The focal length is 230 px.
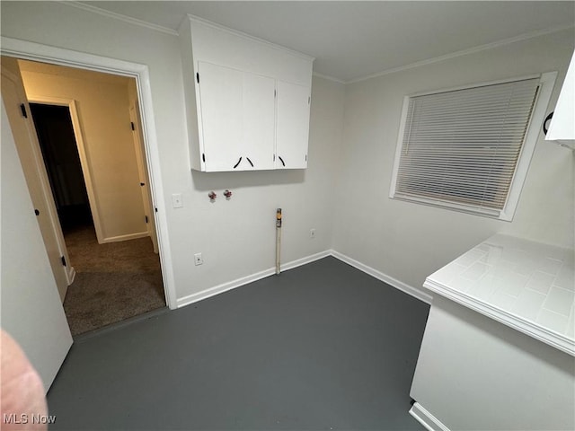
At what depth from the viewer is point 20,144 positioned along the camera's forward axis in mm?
1946

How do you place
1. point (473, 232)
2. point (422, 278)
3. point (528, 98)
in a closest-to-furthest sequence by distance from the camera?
1. point (528, 98)
2. point (473, 232)
3. point (422, 278)

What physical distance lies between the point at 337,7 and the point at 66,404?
2853 mm

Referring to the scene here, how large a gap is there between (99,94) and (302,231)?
3349 millimetres

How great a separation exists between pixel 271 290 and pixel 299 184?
4.17 feet

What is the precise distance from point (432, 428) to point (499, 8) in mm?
2411

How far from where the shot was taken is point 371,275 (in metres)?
2.85

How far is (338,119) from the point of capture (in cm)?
285

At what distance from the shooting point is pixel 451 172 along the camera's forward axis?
2.06 m

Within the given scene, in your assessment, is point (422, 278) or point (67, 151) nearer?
point (422, 278)

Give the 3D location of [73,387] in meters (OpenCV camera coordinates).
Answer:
(-1.35, 1.08, 1.44)

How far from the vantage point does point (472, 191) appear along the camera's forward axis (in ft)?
6.41

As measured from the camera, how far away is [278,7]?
1383 mm

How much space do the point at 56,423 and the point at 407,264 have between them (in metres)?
2.92

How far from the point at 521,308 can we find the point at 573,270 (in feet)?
2.35

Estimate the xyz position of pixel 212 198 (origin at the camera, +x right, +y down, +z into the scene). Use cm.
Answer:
(-71, -16, 215)

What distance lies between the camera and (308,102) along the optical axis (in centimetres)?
223

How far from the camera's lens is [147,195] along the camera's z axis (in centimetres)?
326

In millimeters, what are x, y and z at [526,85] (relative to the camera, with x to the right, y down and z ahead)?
(1695, -919, 1612)

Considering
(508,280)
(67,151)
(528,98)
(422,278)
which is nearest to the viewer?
(508,280)

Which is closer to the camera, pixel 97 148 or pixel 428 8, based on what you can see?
pixel 428 8

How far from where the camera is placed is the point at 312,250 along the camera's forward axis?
10.5 ft

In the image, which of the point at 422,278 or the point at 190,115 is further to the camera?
the point at 422,278
